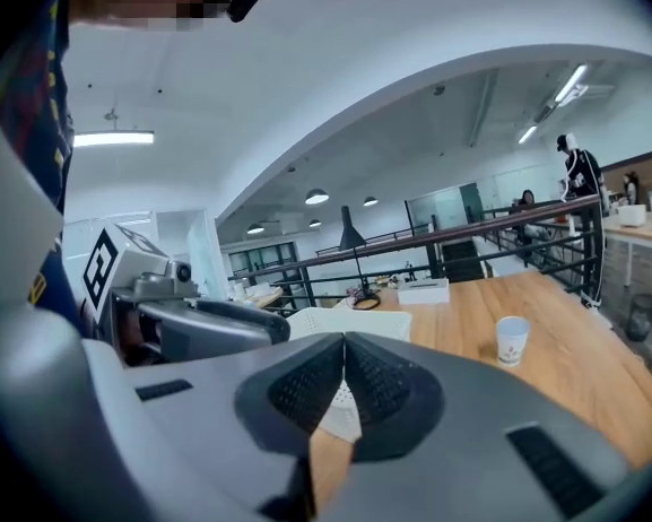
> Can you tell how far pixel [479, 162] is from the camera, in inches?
about 137.9 inches
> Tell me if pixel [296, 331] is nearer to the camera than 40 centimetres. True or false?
false
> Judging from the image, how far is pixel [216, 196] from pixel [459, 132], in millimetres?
about 6002 millimetres
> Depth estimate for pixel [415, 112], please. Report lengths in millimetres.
about 2428 millimetres
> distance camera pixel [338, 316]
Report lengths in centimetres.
about 48.5 centimetres
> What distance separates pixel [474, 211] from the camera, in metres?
about 4.278 metres
